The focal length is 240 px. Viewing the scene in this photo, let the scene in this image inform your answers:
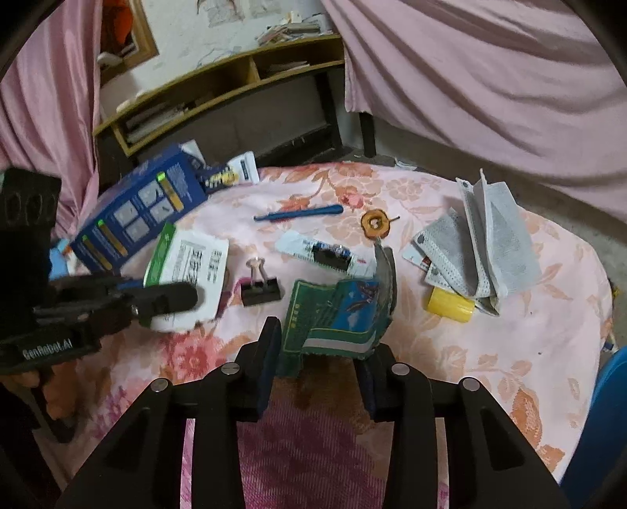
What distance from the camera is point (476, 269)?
0.121m

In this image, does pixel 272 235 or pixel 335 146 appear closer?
pixel 272 235

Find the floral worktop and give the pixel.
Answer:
(510, 352)

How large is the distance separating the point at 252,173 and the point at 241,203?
2.91 inches

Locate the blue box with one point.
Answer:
(137, 212)

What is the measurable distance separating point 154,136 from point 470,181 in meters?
1.239

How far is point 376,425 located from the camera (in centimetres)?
8.7

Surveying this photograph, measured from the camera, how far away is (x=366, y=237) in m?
0.184

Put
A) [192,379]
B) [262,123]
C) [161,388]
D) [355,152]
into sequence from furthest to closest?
[355,152], [262,123], [192,379], [161,388]

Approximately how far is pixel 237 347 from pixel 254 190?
19.0 centimetres

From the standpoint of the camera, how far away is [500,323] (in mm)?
110

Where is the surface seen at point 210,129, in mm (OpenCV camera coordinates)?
(-481, -633, 959)

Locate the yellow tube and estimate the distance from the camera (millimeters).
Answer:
(449, 305), 122 millimeters

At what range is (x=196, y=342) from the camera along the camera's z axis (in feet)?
0.428

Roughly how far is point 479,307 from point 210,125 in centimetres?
121.8

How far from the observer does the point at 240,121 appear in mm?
1027

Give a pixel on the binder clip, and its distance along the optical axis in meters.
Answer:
(261,290), 0.148 meters

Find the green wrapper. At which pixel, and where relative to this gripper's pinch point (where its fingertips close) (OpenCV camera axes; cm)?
(337,317), offset (1.0, -1.3, -2.9)

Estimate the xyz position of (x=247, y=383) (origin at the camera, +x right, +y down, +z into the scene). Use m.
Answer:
(-0.021, 0.040, 0.070)

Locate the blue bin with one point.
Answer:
(604,423)

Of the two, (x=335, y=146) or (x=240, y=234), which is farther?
(x=335, y=146)

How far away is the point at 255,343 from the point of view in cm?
9.2

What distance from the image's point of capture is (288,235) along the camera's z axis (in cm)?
19.5
